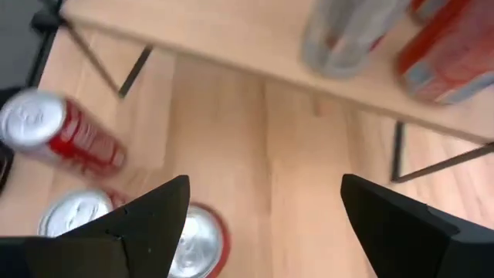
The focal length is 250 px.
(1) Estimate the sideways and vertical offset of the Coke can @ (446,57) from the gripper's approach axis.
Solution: Right by 129 mm and up by 49 mm.
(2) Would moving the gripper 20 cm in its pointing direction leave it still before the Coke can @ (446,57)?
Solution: No.
